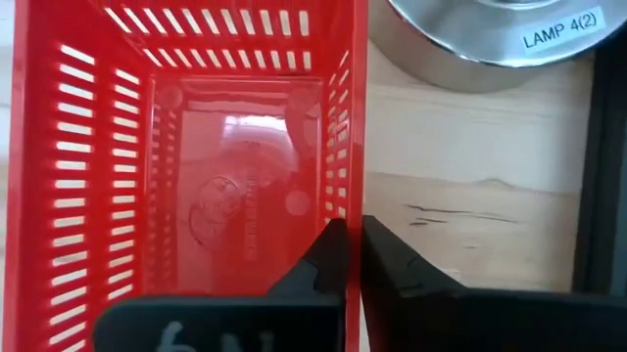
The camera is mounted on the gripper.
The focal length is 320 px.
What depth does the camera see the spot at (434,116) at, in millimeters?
162 mm.

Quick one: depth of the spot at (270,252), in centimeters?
15.8 cm.

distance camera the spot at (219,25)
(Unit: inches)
5.1 in.

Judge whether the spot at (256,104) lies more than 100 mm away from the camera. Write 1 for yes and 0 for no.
1

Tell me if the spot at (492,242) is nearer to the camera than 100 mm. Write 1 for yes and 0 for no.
0

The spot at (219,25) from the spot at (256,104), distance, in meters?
0.040 m.

